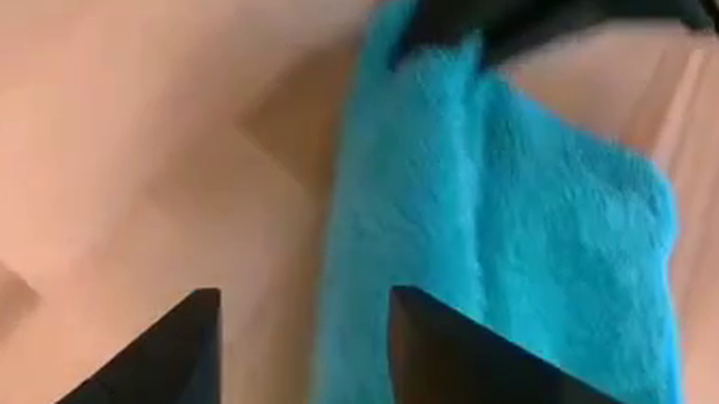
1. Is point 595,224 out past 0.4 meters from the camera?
no
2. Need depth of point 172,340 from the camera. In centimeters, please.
8.2 centimeters from the camera.
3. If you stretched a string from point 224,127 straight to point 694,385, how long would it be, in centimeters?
Estimated: 17.3 centimeters.
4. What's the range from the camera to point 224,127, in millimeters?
I'd say 186 millimeters.
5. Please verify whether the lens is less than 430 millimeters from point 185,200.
yes
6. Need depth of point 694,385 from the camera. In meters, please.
0.245 meters or so.
